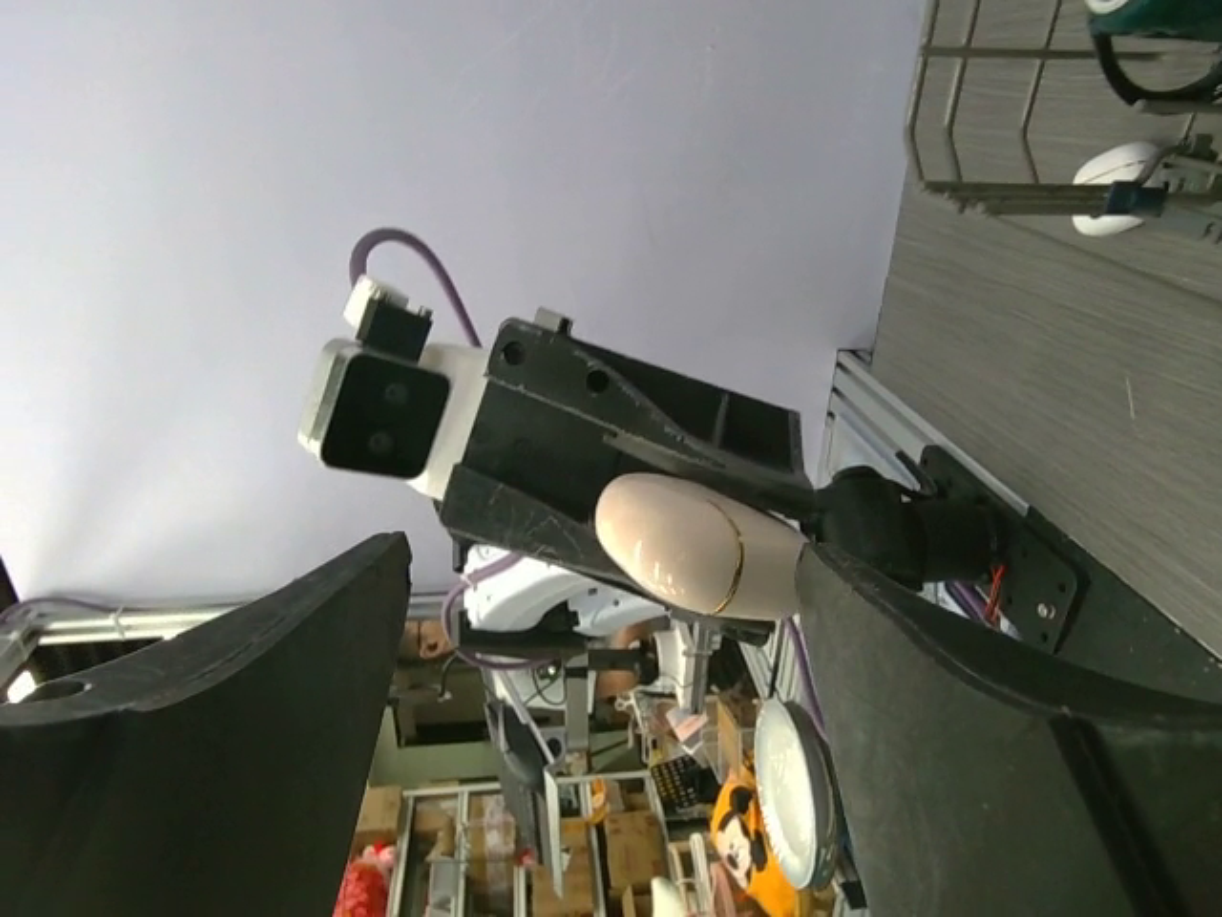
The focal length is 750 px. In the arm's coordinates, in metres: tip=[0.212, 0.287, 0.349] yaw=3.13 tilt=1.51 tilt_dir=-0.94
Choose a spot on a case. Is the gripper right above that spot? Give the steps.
Case: at (688, 545)
Where the gripper would land: right of the image
Offset right in the image ≈ -0.006 m
Offset up in the image ≈ 0.000 m
Image right, in the arm's axes = (cos(yaw), sin(yaw)) = (cos(3.13), sin(3.13)) = (-1.000, 0.012)
Image up, in the arm's axes = (-sin(yaw), cos(yaw)) = (-0.012, -1.000)
Move = offset right · image right + offset up · image up = -0.006 · (-1.000, 0.012) + 0.000 · (-0.012, -1.000) = (0.006, 0.000) m
Target = tip + move = (0.212, 0.287) + (0.006, 0.000) = (0.218, 0.287) m
Distance to move = √(0.006² + 0.000²) = 0.006 m
Lined up (within 0.02 m)? 0.006 < 0.02, so yes
